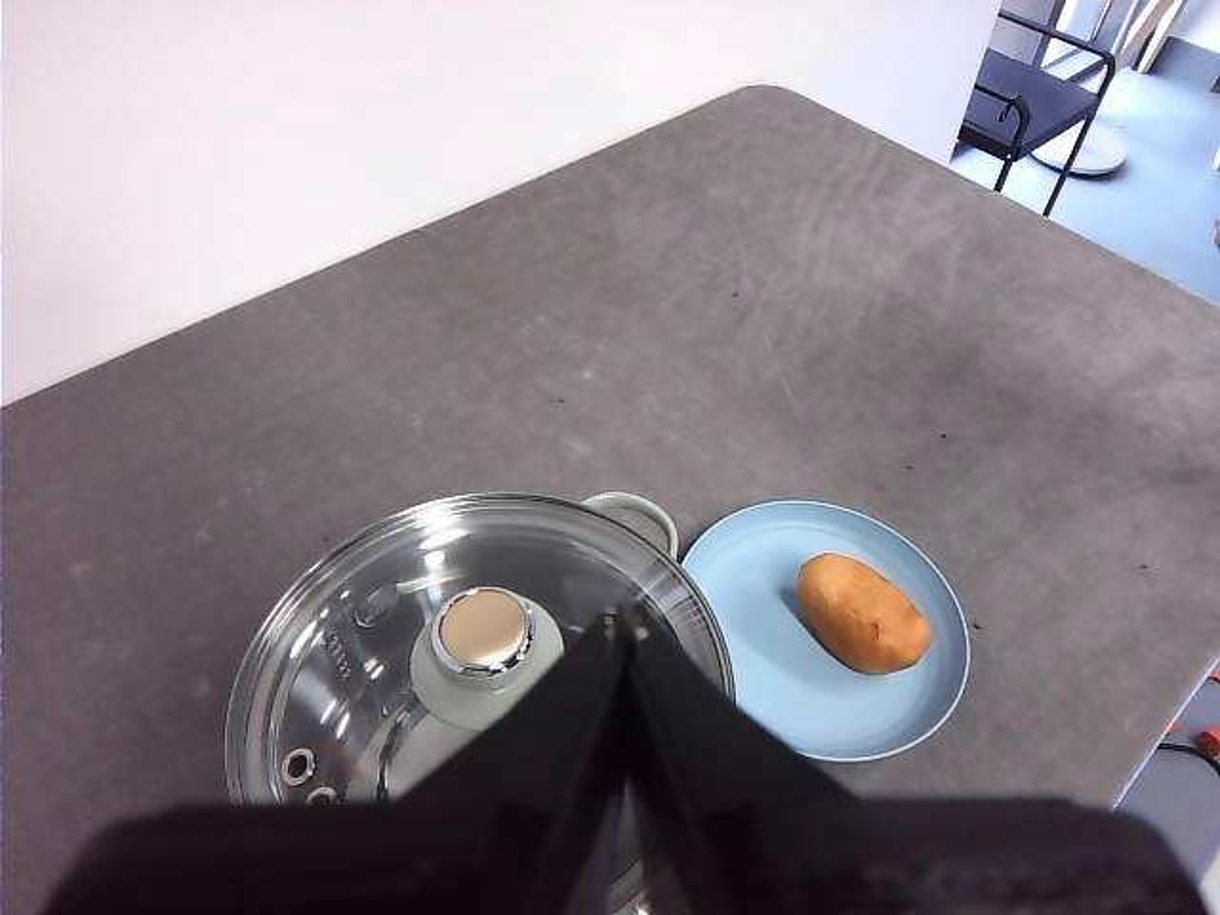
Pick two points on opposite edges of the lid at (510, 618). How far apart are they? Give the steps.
Physical size ≈ 23.4 cm
Edge pixels: (230, 704), (677, 568)
Apparent size = √((677 - 230)² + (704 - 568)²) = 467 px
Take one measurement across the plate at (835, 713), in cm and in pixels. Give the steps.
Physical size ≈ 19.5 cm
Edge pixels: (789, 501), (888, 755)
Apparent size = √((888 - 789)² + (755 - 501)²) = 273 px
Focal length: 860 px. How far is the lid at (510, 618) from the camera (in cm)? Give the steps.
Distance = focal length × physical size / apparent size = 860 × 23.4 / 467 = 43.1 cm
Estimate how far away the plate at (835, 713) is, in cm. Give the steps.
Distance = focal length × physical size / apparent size = 860 × 19.5 / 273 = 61.4 cm
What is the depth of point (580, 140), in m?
1.020
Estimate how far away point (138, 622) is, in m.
0.594
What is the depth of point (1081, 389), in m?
0.789
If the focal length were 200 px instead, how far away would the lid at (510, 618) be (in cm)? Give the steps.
Distance = focal length × physical size / apparent size = 200 × 23.4 / 467 = 10.0 cm
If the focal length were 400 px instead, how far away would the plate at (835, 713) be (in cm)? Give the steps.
Distance = focal length × physical size / apparent size = 400 × 19.5 / 273 = 28.6 cm
